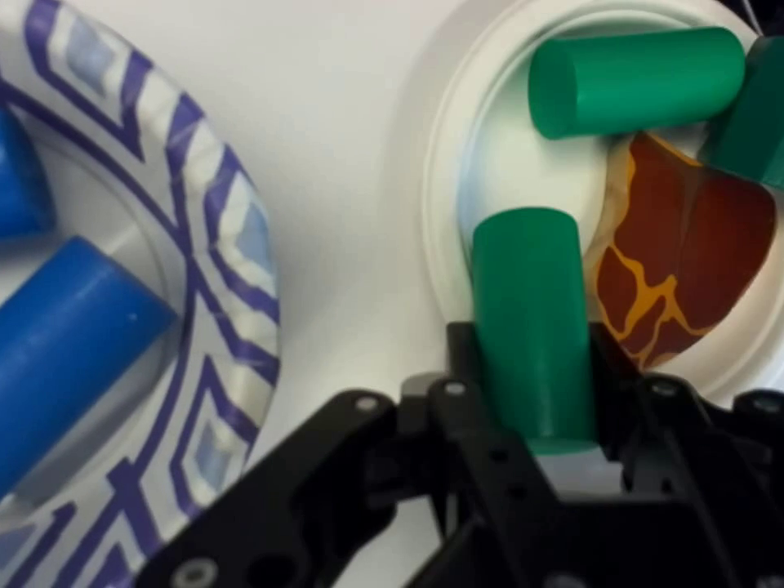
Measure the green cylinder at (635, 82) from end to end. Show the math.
Physical size ≈ 6.6 cm
Edges: (528, 91), (743, 74)
Apparent size = √((743 - 528)² + (91 - 74)²) = 216 px
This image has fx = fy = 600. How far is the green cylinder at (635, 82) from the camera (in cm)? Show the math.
Depth = focal length × physical size / apparent size = 600 × 6.6 / 216 = 18.3 cm
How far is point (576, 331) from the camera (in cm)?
15.2
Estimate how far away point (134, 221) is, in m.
0.153
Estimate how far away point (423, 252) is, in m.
0.183
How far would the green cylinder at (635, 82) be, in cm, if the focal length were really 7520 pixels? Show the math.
Depth = focal length × physical size / apparent size = 7520 × 6.6 / 216 = 229.8 cm
